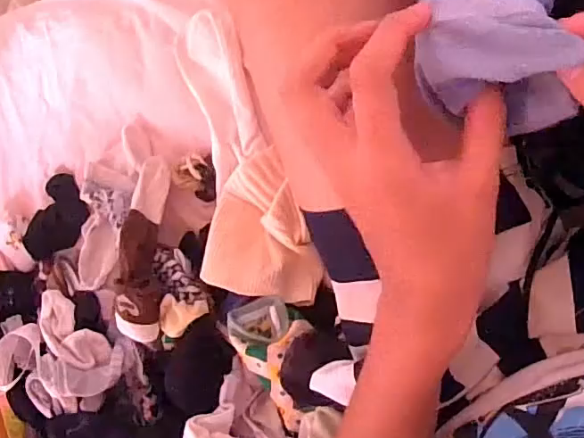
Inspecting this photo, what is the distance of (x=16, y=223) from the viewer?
28.02 inches

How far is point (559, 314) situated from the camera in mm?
319

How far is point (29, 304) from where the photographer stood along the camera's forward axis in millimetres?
696

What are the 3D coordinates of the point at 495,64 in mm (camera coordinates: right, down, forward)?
(82, -65, 211)

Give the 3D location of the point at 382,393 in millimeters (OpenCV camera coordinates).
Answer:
(49, 101, 306)

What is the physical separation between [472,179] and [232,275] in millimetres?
335

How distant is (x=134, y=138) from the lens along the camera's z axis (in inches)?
23.07

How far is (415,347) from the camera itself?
278 mm

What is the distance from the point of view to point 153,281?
1.780ft

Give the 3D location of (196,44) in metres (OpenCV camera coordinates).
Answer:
(-0.103, -0.170, 0.529)

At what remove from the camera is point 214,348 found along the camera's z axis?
56.2 centimetres

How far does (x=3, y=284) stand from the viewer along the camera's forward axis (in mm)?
728

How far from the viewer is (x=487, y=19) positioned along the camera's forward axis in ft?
0.678
